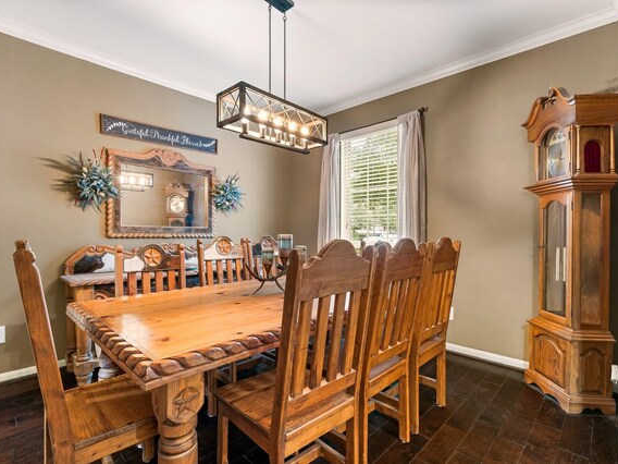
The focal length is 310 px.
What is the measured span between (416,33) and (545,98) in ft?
3.75

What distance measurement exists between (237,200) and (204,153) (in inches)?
27.3

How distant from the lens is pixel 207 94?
3.66 metres

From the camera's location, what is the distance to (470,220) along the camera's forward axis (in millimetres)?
3057

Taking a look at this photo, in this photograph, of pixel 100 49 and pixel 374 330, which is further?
pixel 100 49

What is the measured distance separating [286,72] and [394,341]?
9.43 feet

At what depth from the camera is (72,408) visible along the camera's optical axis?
1.18 m

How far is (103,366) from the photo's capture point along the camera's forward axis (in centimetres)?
189

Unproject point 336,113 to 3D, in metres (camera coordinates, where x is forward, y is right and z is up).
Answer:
(4.21, 0.37, 1.61)

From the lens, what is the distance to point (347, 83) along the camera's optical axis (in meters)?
3.51

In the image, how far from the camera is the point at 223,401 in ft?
4.42

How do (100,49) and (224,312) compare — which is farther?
(100,49)

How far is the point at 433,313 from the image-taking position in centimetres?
195

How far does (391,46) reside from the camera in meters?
2.82

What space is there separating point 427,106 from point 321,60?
1238mm

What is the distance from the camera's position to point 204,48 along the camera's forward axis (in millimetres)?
2810

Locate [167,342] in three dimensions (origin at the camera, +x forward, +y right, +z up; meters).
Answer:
(1.14, -0.53, -0.41)

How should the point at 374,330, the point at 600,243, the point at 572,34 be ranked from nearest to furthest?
the point at 374,330
the point at 600,243
the point at 572,34

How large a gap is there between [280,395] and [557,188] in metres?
2.39

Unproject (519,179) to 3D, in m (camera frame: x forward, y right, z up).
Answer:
(2.77, 1.86, 0.47)

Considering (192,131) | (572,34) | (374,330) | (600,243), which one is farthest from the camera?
(192,131)

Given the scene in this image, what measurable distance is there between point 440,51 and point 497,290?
2.28 metres

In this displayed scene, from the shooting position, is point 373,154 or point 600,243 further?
point 373,154
